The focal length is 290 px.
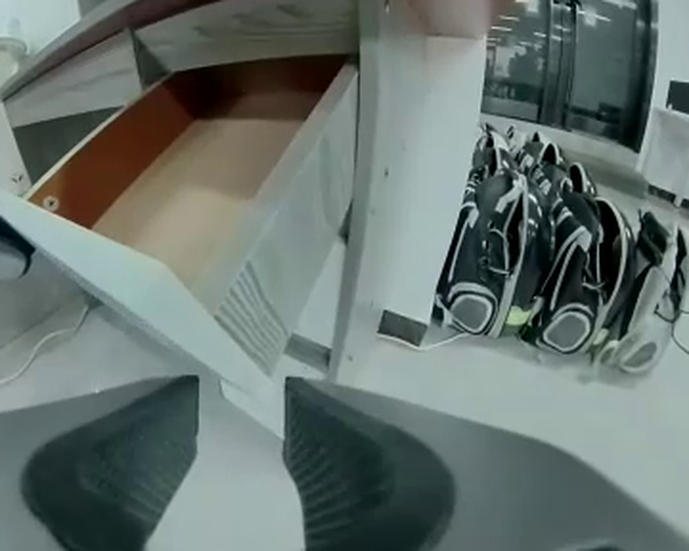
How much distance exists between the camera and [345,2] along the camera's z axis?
0.415ft

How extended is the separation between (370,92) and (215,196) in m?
0.126

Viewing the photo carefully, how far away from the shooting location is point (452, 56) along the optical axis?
1.356 feet

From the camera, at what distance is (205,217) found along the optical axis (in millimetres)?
180

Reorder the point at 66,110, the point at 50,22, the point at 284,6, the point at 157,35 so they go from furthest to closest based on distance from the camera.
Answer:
the point at 50,22
the point at 66,110
the point at 157,35
the point at 284,6

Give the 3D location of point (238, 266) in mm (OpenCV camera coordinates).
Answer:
(-35, -3, 93)

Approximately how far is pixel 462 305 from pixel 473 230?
7.66 inches

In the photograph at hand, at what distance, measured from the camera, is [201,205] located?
18.5 cm

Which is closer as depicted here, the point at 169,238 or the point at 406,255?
the point at 169,238

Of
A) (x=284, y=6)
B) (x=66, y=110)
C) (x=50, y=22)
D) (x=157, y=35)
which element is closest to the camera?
(x=284, y=6)

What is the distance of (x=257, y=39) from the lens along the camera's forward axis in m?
0.156

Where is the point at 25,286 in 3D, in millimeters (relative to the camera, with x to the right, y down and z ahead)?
(-937, 68, 527)

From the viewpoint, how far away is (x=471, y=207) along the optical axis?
733mm

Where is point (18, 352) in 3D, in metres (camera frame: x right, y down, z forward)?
(-0.951, 0.289, 0.507)

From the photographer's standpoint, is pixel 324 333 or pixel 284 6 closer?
pixel 284 6

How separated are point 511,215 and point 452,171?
0.277 metres

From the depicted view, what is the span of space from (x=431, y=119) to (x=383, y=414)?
527 millimetres

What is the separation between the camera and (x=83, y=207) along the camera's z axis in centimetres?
15.3

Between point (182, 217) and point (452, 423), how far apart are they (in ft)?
0.634

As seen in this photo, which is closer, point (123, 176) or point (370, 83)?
point (370, 83)

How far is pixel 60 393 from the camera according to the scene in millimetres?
492

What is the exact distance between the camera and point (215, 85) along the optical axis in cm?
24.3
